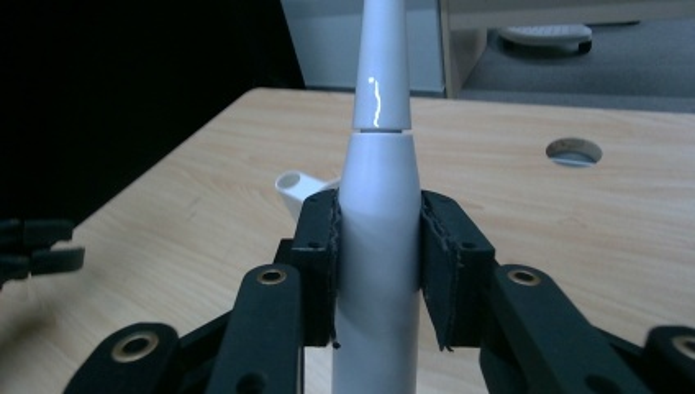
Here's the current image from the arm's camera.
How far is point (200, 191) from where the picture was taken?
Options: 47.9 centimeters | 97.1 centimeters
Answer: 47.9 centimeters
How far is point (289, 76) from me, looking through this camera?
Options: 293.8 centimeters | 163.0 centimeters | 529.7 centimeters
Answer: 163.0 centimeters
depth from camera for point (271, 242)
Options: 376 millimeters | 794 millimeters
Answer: 376 millimeters
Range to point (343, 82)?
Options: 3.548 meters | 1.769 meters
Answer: 1.769 meters
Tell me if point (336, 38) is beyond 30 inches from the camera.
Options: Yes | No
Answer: Yes
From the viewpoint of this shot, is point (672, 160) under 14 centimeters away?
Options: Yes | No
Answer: No
